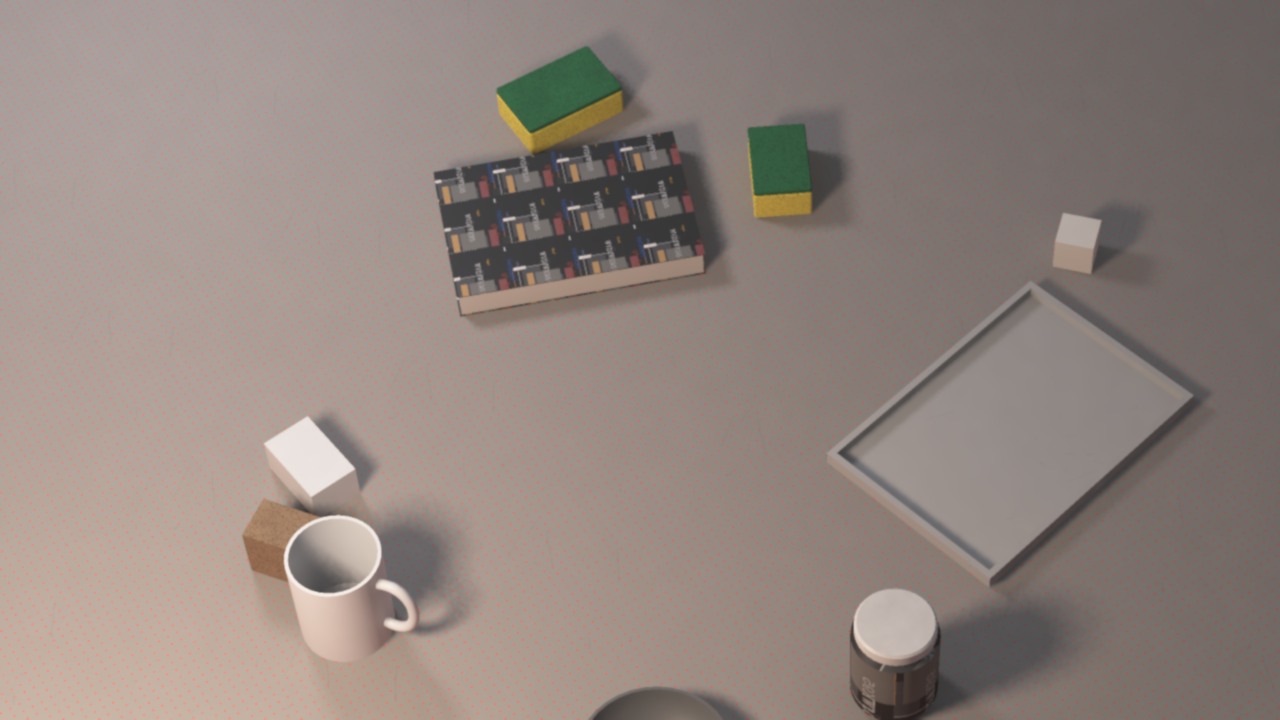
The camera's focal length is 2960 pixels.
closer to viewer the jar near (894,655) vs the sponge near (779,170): the jar
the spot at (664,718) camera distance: 8.6 ft
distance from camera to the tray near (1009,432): 9.3 ft
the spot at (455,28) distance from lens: 10.5 ft
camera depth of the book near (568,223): 9.8 ft
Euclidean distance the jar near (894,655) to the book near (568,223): 2.1 ft
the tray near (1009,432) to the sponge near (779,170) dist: 1.2 ft
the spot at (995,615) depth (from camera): 8.9 ft
